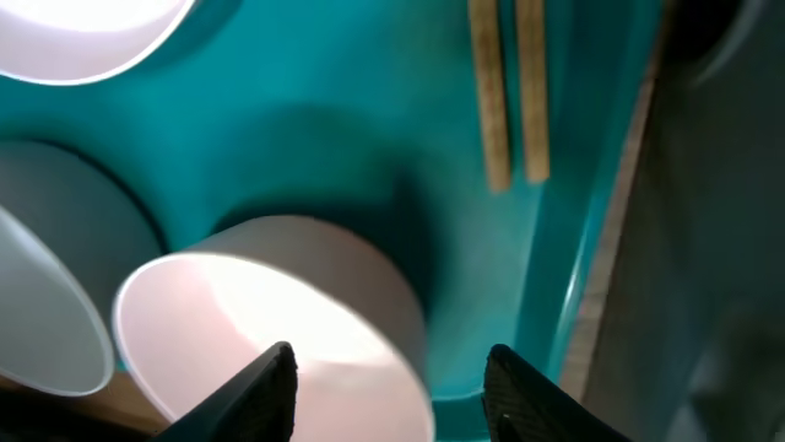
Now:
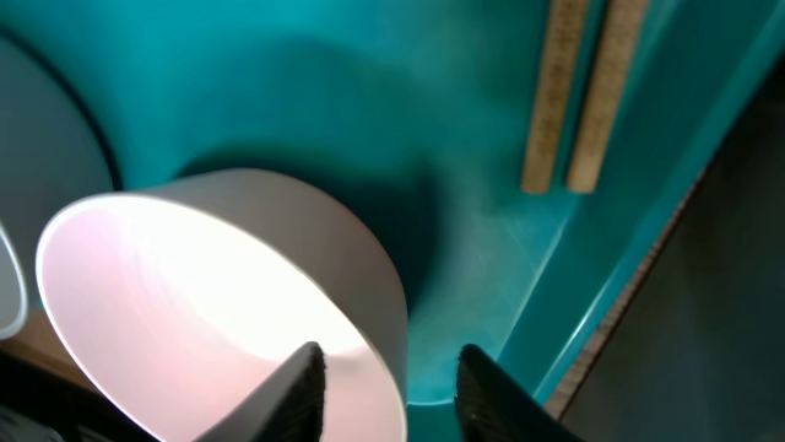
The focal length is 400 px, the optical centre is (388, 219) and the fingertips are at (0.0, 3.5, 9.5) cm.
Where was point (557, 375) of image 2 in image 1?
[561, 348]
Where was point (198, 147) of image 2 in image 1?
[225, 205]
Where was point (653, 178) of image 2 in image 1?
[590, 158]
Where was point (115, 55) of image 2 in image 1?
[149, 144]
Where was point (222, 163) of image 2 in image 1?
[247, 215]
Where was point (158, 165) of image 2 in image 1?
[196, 225]
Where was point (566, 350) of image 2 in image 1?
[562, 324]
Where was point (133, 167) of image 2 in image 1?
[175, 231]
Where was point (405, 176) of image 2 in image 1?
[394, 195]
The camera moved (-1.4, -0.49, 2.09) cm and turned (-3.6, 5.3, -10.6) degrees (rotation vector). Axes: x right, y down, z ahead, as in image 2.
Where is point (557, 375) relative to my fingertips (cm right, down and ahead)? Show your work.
Match in image 1: (561, 348)
Lens distortion: small
Without the rotation = (561, 348) rotated by (3.6, -5.3, 10.6) degrees = (493, 342)
Parallax in x = 493 − 557 = -64 px
Pixels from centre = 493 − 388 = 105 px
Depth = (focal length × move right − pixels from centre × move ahead) / parallax = (400 × (-1.4) − 105 × 2.09) / (-64) = (-560 − 219.45) / (-64) = -779.45 / (-64) = 12.2 cm
Right of the camera = (x − centre x) × depth / focal length = (557 − 388) × 12.2 / 400 = 5.2 cm
Down from the camera = (y − centre y) × depth / focal length = (375 − 219) × 12.2 / 400 = 4.8 cm
Offset = (right, down, depth) − fingertips = (5.2, 4.8, 12.2) − (0.0, 3.5, 9.5) = (5.2, 1.3, 2.7) cm
Would the fingertips close on that exact spot? no
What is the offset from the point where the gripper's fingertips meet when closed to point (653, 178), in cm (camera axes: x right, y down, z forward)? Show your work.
Match in image 1: (590, 158)
Lens distortion: small
Without the rotation = (590, 158) rotated by (3.6, -5.3, 10.6) degrees = (557, 169)
Parallax in x = 557 − 653 = -96 px
Pixels from centre = 557 − 388 = 169 px
Depth = (focal length × move right − pixels from centre × move ahead) / parallax = (400 × (-1.4) − 169 × 2.09) / (-96) = (-560 − 353.21) / (-96) = -913.21 / (-96) = 9.5 cm
Right of the camera = (x − centre x) × depth / focal length = (653 − 388) × 9.5 / 400 = 6.3 cm
Down from the camera = (y − centre y) × depth / focal length = (178 − 219) × 9.5 / 400 = -1.0 cm
Offset = (right, down, depth) − fingertips = (6.3, -1.0, 9.5) − (0.0, 3.5, 9.5) = (6.3, -4.5, 0.0) cm
Would the fingertips close on that exact spot? no
